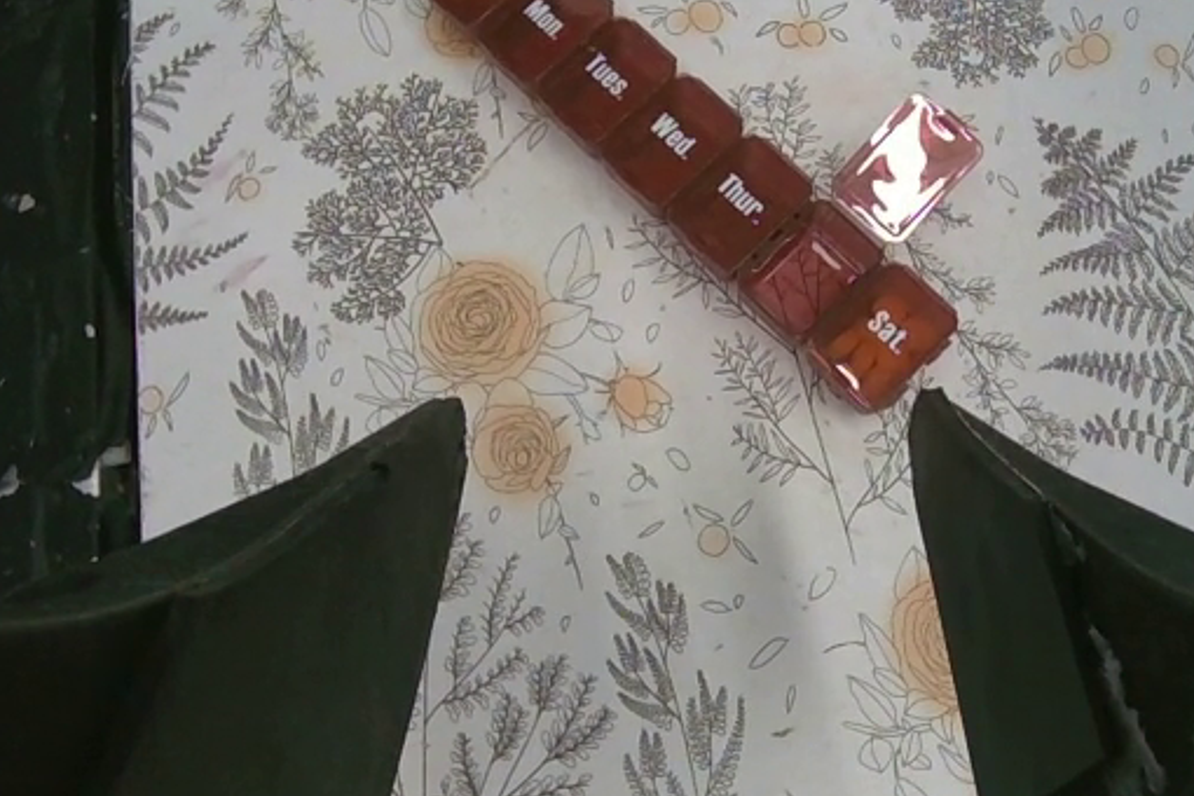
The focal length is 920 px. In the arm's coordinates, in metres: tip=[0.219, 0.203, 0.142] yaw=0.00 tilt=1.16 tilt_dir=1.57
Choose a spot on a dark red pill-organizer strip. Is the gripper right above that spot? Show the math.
Dark red pill-organizer strip: pixel (801, 251)
Where the gripper would land: (691, 493)
Error right in the picture ~ 0.032 m
Error up in the picture ~ 0.068 m
Picture right, in the arm's axes = (cos(yaw), sin(yaw)) = (cos(0.00), sin(0.00)) = (1.000, 0.000)
Picture up, in the arm's axes = (-sin(yaw), cos(yaw)) = (0.000, 1.000)
Move = error right * picture right + error up * picture up = 0.032 * (1.000, 0.000) + 0.068 * (0.000, 1.000) = (0.032, 0.068) m
New position = tip + move = (0.219, 0.203) + (0.032, 0.068) = (0.251, 0.271) m
Distance to move = sqrt(0.032**2 + 0.068**2) = 0.075 m
Lined up (within 0.02 m)? 0.075 >= 0.02, so no
